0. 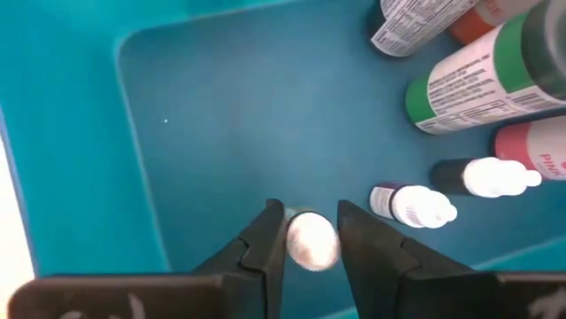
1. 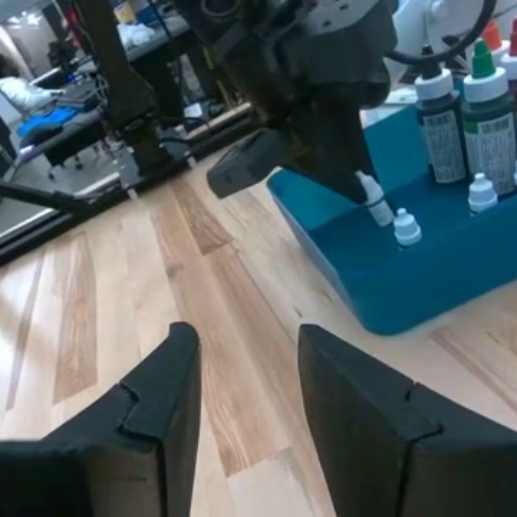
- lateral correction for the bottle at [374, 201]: right
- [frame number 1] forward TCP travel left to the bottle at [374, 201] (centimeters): 25.3
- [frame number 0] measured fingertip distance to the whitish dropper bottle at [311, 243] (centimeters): 2.1
